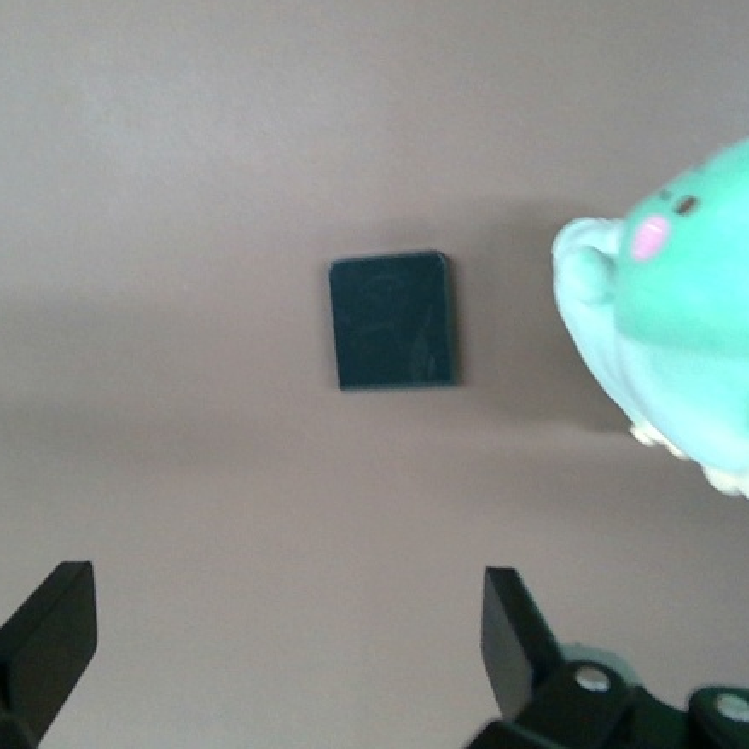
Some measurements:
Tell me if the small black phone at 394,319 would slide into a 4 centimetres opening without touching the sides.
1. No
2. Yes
1.
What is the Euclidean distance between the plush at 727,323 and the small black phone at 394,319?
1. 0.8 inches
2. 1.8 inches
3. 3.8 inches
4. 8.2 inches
4.
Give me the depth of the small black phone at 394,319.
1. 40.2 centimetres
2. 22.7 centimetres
1.
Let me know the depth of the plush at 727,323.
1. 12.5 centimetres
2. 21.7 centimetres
2.
